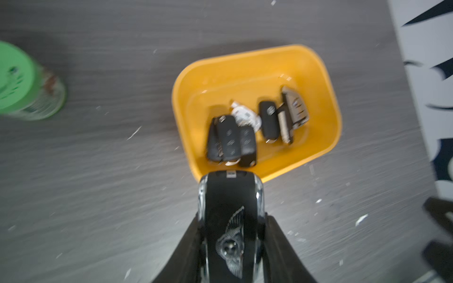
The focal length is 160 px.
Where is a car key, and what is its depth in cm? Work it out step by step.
Location: (268, 107)
Endpoints: (266, 101), (272, 142)
Apparent span = sqrt((272 - 266)^2 + (142 - 101)^2) = 41 px
True span ≈ 6.7 cm
Distance from the camera = focal length * true span / apparent span = 160 * 6.7 / 41 = 26.1 cm
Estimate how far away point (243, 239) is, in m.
0.07
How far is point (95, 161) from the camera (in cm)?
21.1
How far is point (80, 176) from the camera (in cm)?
20.5
